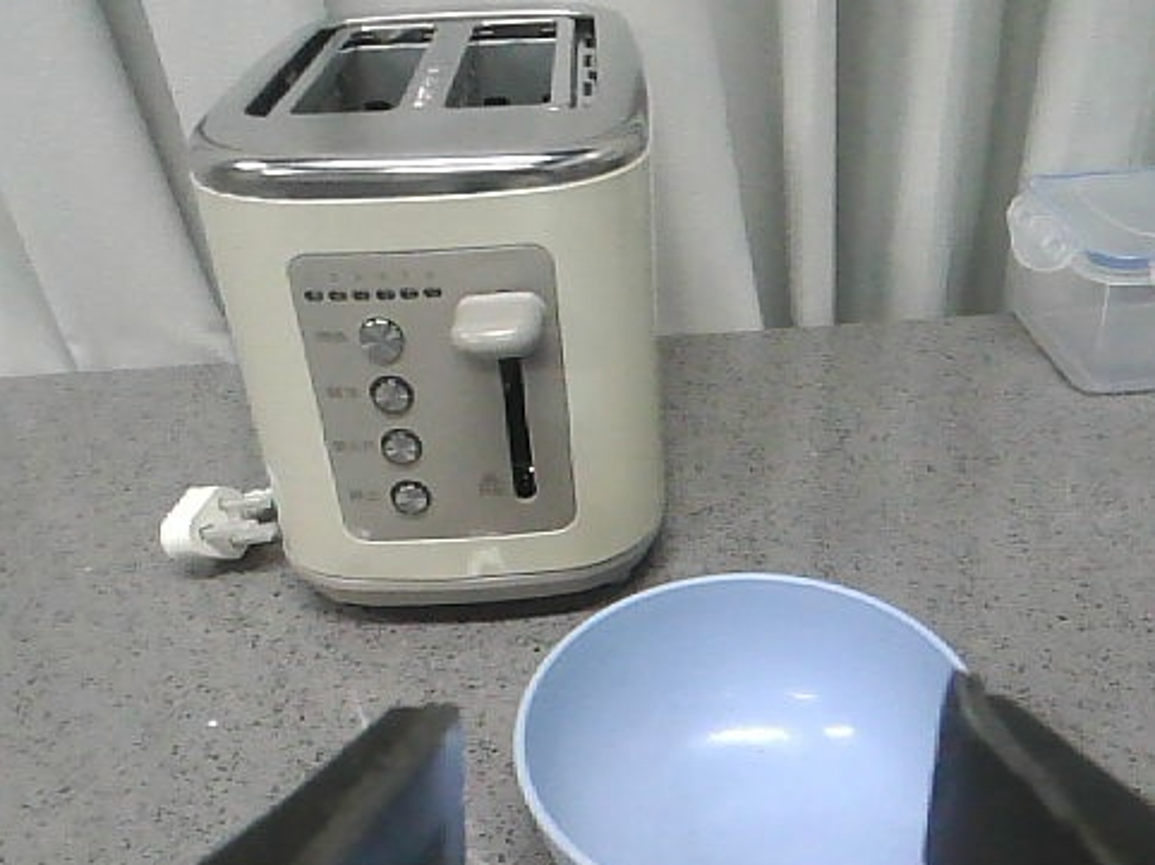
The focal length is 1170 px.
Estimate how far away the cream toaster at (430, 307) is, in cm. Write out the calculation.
Physical span ≈ 13.9 cm
Edges: (232, 320), (653, 294)
Span in the image = √((653 − 232)² + (320 − 294)²) = 422 px
Distance from the camera = focal length × physical span / span in the image = 1170 × 13.9 / 422 = 38.5 cm
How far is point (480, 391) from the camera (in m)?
0.40
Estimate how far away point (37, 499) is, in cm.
54.2
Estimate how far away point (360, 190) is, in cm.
35.7
